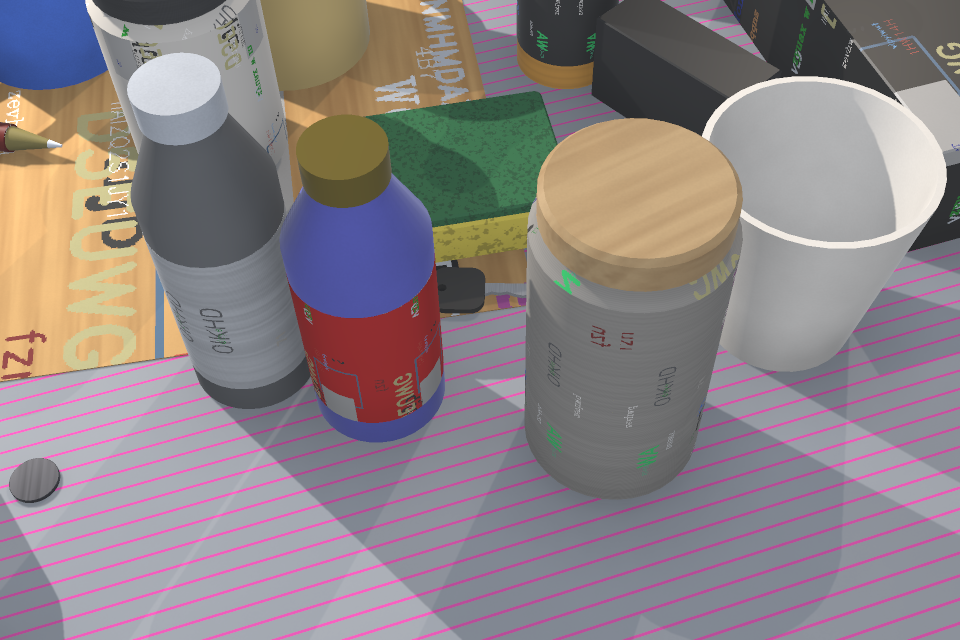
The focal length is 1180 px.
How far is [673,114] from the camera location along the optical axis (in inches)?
21.89

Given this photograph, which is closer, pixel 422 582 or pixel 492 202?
pixel 422 582

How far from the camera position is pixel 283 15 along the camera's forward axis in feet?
1.855

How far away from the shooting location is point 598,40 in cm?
56.6

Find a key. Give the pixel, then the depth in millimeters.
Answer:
(470,289), 517 millimeters

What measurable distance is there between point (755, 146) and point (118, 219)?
292 mm

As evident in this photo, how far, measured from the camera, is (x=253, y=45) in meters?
0.508

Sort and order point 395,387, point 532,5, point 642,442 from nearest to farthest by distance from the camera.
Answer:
point 642,442 < point 395,387 < point 532,5

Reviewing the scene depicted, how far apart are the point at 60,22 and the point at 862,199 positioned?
38.9 cm

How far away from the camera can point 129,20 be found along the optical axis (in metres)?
0.475

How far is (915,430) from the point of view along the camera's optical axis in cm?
47.3

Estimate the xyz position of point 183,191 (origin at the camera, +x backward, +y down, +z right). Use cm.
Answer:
(-39.2, -4.3, -9.9)

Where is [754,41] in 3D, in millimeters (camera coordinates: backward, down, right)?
(-615, -146, 144)

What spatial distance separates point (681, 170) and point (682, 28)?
0.209 m

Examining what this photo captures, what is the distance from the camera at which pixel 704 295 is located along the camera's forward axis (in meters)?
0.360

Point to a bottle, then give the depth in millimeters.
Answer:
(363, 284), 397 millimeters

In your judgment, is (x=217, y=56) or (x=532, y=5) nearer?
(x=217, y=56)

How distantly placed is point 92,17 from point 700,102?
0.878ft

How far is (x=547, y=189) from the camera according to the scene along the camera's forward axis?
361mm
